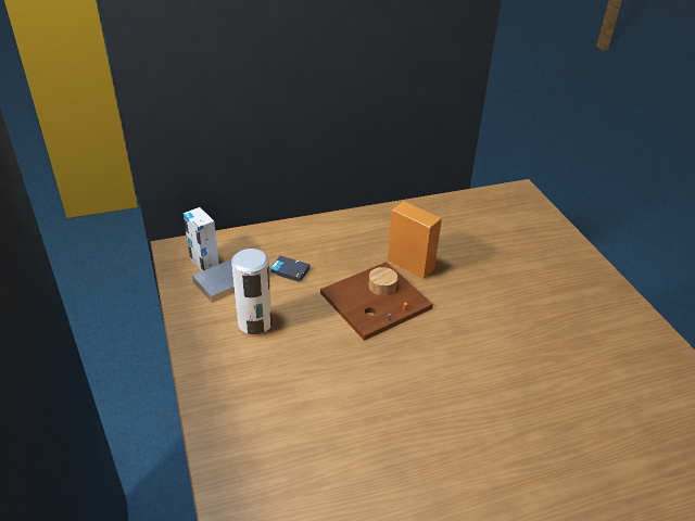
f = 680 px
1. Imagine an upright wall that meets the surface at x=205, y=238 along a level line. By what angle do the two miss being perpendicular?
90°.
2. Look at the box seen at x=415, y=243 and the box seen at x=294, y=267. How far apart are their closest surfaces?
13.8 centimeters.
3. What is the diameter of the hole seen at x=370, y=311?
1.8 centimeters.
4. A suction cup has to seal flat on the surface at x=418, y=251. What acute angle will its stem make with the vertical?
90°.
